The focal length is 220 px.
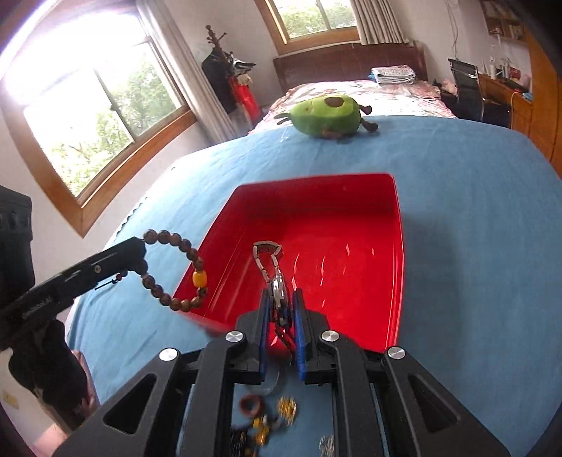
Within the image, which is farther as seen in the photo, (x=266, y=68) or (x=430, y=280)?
(x=266, y=68)

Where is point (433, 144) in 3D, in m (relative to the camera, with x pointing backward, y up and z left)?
(-0.359, 0.214, -0.343)

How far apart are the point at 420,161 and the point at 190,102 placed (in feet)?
6.621

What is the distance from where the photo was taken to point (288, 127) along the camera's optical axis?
64.3 centimetres

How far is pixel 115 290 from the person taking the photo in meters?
0.414

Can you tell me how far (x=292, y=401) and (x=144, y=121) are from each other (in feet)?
6.674

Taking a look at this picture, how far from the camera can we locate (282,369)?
0.689 ft

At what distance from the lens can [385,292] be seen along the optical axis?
0.743 feet

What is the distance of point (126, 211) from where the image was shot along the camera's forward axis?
1.249m

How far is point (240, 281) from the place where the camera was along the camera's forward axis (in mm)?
308

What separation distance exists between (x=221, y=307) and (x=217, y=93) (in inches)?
88.93

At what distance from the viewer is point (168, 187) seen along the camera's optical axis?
0.687 m

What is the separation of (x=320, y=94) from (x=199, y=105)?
1.185 meters

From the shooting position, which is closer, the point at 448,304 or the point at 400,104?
the point at 448,304

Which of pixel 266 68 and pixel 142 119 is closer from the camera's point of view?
pixel 142 119

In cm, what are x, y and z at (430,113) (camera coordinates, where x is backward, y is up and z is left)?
(-107.7, 90.9, -107.8)

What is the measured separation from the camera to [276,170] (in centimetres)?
47.6

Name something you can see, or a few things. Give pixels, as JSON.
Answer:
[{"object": "metal watch", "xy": [276, 278]}, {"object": "beaded bracelet", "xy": [176, 267]}]
